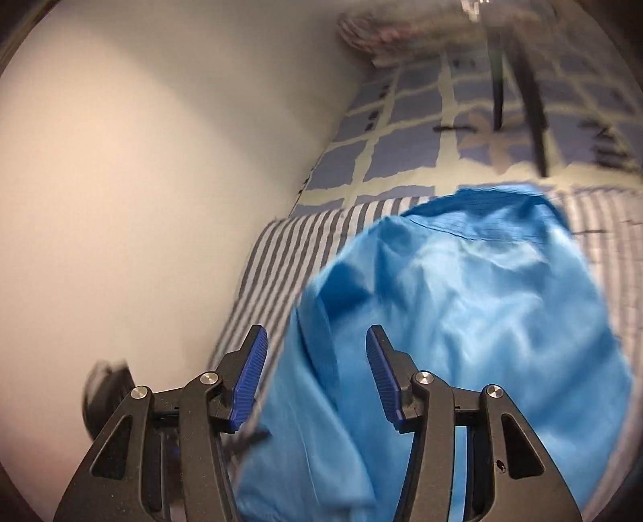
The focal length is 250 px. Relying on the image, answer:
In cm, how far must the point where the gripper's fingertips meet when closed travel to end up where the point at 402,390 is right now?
6.6

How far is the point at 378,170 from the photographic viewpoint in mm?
367

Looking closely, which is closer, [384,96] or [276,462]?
[276,462]

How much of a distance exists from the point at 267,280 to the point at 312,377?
0.680ft

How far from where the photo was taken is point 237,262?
47.0 centimetres

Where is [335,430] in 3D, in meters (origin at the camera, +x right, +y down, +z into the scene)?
(0.015, 0.137, 0.173)

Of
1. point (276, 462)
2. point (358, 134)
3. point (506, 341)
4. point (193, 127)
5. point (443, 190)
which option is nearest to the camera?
point (506, 341)

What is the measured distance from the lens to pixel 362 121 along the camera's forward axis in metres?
0.511

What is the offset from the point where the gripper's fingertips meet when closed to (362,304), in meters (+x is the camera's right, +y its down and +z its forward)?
(0.041, 0.000, 0.099)

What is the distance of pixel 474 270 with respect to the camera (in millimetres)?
183

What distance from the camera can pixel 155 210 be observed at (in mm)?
353

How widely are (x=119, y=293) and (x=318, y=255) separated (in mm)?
339

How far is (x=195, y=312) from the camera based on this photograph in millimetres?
413

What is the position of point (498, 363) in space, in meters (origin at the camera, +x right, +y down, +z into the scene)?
(0.133, 0.072, 0.136)

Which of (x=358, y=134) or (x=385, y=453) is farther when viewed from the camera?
(x=358, y=134)

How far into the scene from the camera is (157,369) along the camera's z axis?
355mm

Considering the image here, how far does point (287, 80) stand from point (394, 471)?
2.489ft

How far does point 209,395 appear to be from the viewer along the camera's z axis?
6.6 cm

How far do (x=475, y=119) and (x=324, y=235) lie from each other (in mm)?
314

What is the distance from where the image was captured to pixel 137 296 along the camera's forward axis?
33.7 centimetres

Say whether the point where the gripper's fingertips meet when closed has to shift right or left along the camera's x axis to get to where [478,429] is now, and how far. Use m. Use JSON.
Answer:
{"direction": "right", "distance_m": 0.050}

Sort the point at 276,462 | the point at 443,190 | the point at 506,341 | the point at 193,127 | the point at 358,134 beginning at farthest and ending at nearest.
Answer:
the point at 358,134 > the point at 193,127 > the point at 443,190 > the point at 276,462 > the point at 506,341

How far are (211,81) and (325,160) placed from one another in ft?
1.047

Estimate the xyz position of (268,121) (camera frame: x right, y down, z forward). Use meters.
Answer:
(-0.113, -0.334, 0.494)

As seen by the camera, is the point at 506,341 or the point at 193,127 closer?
the point at 506,341

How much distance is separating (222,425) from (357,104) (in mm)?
755

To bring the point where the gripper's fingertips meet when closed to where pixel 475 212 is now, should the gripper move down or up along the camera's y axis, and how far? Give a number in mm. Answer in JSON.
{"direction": "up", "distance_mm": 86}
